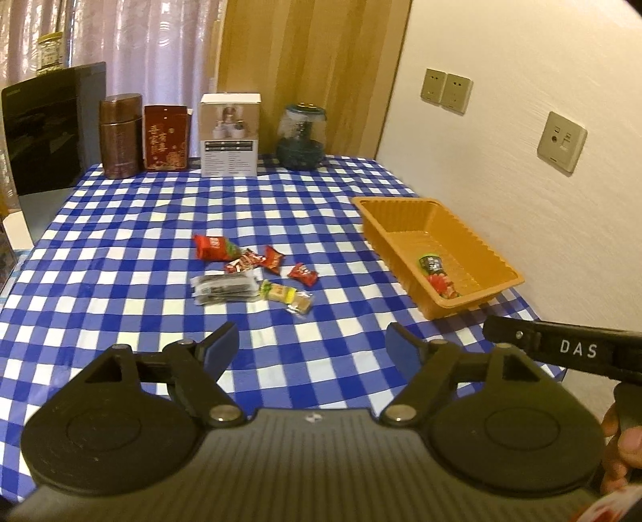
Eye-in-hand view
farther item, the checked tablecloth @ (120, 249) vs the orange tray:
The orange tray.
sensor-to-yellow-green wrapped biscuit distance:
39.2 cm.
breadth of the long red packet:
3.9 cm.
the long red packet camera depth:
43.0 cm.
